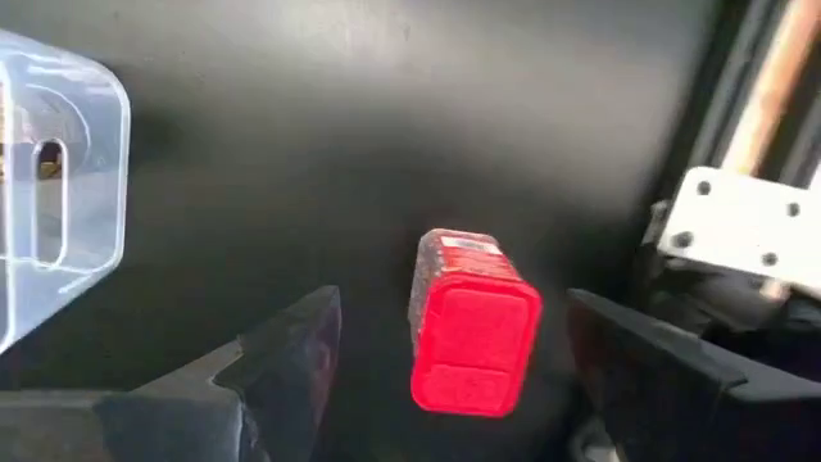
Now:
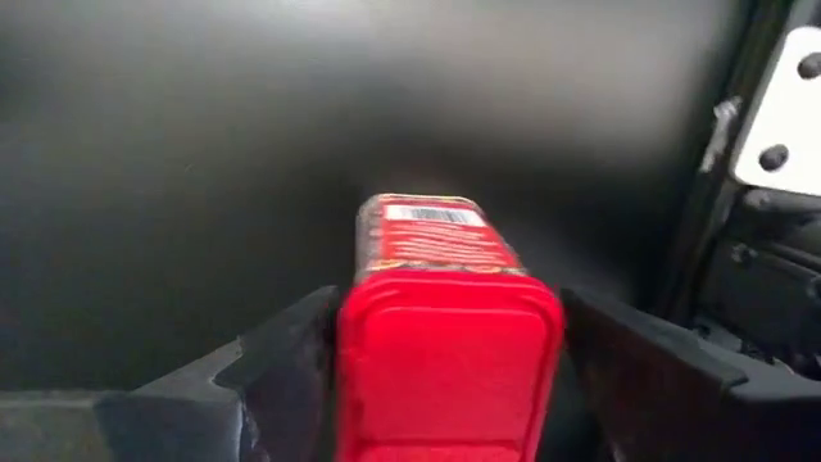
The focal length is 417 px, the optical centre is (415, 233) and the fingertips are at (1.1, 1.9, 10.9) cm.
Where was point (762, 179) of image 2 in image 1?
[679, 251]
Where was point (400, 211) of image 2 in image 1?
[451, 241]
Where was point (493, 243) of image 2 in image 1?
[504, 263]
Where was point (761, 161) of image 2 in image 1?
[678, 240]
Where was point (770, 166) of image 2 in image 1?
[683, 243]
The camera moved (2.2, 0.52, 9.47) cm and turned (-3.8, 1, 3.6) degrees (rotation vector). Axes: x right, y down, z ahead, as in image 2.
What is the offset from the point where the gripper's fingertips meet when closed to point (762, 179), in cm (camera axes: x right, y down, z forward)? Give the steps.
Same point in image 1: (679, 251)
Lens distortion: small
With the camera's turn undone = (679, 251) rotated by (3.8, -1, -3.6) degrees = (669, 207)
Parallax in x = 669 − 762 = -93 px
Pixels from centre = 669 − 415 = 254 px
Depth = (focal length × move right − pixels from centre × move ahead) / parallax = (417 × 2.2 − 254 × 9.47) / (-93) = (917.4 − 2405.38) / (-93) = -1487.98 / (-93) = 16.0 cm
Right of the camera ≈ 13.5 cm
Down from the camera ≈ -2.1 cm
From the fingertips = (right, down, depth) − fingertips = (13.5, -2.1, 16.0) − (1.1, 1.9, 10.9) = (12.4, -4.0, 5.1) cm
If I closed now, would that point be between the fingertips? no
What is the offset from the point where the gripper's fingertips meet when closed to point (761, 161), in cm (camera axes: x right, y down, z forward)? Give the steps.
Same point in image 1: (678, 240)
Lens distortion: small
With the camera's turn undone = (678, 240) rotated by (3.8, -1, -3.6) degrees = (668, 196)
Parallax in x = 668 − 761 = -93 px
Pixels from centre = 668 − 415 = 253 px
Depth = (focal length × move right − pixels from centre × move ahead) / parallax = (417 × 2.2 − 253 × 9.47) / (-93) = (917.4 − 2395.91) / (-93) = -1478.51 / (-93) = 15.9 cm
Right of the camera ≈ 13.4 cm
Down from the camera ≈ -2.8 cm
From the fingertips = (right, down, depth) − fingertips = (13.4, -2.8, 15.9) − (1.1, 1.9, 10.9) = (12.3, -4.7, 5.0) cm
If I closed now, would that point be between the fingertips? no
